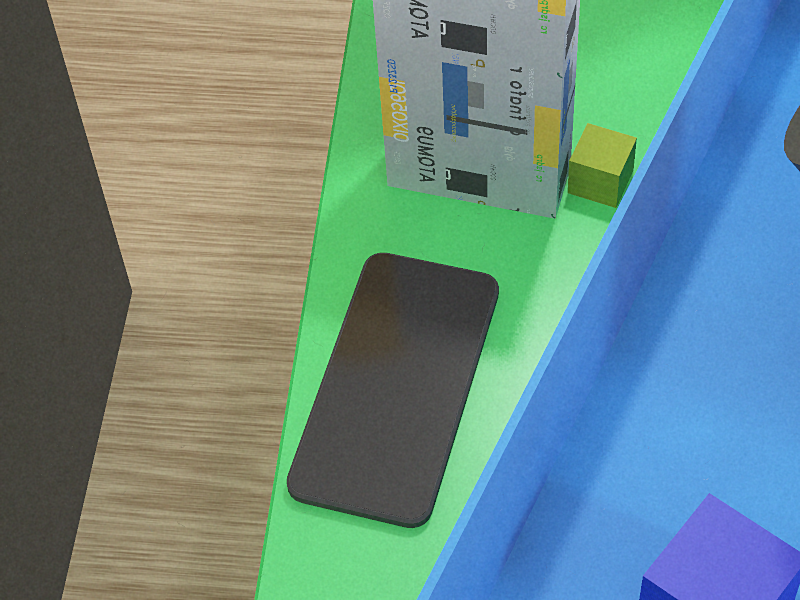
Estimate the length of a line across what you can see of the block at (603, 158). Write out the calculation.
Actual size ≈ 4.0 cm
Edges: (591, 199), (612, 130)
Size in the image = √((612 - 591)² + (199 - 130)²) = 72 px
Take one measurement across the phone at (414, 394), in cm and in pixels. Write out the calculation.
Actual size ≈ 7.7 cm
Edges: (326, 367), (463, 409)
Size in the image = √((463 - 326)² + (409 - 367)²) = 143 px
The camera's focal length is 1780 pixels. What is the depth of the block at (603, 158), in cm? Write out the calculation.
Distance = focal length × actual size / size in the image = 1780 × 4.0 / 72 = 98.9 cm
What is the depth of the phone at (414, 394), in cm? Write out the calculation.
Distance = focal length × actual size / size in the image = 1780 × 7.7 / 143 = 95.8 cm
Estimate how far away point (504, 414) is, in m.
0.928
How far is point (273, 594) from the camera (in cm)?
87.6
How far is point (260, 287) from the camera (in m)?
2.011
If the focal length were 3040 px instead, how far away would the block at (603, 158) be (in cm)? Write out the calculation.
Distance = focal length × actual size / size in the image = 3040 × 4.0 / 72 = 168.9 cm
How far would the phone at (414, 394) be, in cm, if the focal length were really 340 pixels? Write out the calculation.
Distance = focal length × actual size / size in the image = 340 × 7.7 / 143 = 18.3 cm
